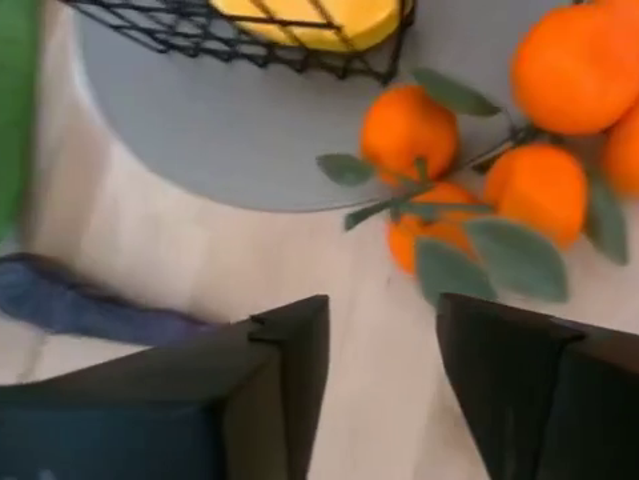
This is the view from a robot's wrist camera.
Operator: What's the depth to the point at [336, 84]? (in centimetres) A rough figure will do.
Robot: about 25 centimetres
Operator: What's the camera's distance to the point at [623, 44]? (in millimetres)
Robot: about 142 millimetres
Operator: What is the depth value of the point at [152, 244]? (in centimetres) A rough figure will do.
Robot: about 27 centimetres
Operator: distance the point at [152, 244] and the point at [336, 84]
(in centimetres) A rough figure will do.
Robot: about 15 centimetres
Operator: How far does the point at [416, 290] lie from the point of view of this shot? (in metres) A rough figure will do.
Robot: about 0.21 metres
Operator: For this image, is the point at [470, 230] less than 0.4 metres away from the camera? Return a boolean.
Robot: true
